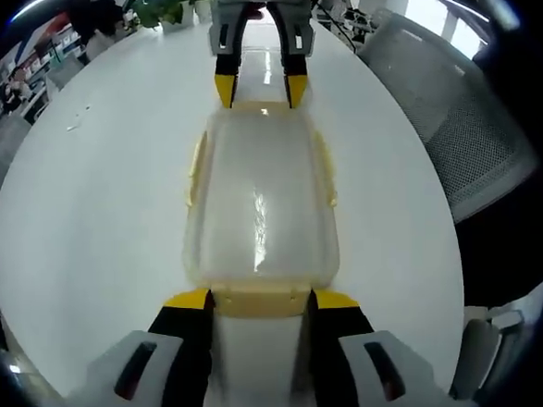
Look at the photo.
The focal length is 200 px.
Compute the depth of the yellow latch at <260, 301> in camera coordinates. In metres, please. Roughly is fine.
0.11 m
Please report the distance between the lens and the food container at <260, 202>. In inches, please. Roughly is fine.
6 in
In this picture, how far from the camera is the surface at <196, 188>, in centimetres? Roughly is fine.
15 cm
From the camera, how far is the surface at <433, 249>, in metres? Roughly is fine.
0.14 m
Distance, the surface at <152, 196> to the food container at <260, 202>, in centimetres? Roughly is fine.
10 cm
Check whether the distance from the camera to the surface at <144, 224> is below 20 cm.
yes
